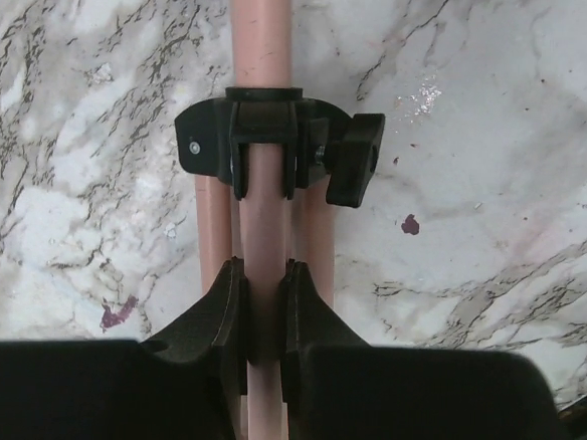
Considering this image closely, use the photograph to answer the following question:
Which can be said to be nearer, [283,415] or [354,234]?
[283,415]

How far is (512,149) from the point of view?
6.29 inches

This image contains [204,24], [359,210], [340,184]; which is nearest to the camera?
[340,184]

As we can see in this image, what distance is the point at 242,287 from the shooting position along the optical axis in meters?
0.114

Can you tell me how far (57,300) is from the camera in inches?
7.51

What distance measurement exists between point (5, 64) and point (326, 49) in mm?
125

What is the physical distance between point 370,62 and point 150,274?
0.438ft

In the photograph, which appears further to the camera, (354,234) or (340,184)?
(354,234)

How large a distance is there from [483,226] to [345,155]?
0.286 ft

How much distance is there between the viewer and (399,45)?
5.77 inches

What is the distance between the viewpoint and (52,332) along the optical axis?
0.198m

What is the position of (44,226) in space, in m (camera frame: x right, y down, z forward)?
(-0.113, 0.003, 0.176)

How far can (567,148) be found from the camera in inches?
6.27

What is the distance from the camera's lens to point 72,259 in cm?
18.2

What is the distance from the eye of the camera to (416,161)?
0.533ft

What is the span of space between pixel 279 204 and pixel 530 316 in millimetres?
147

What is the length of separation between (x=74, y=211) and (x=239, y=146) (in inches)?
4.11

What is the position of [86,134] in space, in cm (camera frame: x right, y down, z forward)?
(-8.5, -3.6, 16.1)

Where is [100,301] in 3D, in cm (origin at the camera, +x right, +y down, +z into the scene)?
(-9.5, 4.0, 19.0)

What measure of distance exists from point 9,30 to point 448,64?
16.7 cm

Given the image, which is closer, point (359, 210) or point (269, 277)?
point (269, 277)

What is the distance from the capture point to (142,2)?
14.3 cm

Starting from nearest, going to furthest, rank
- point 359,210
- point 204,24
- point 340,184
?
point 340,184 < point 204,24 < point 359,210
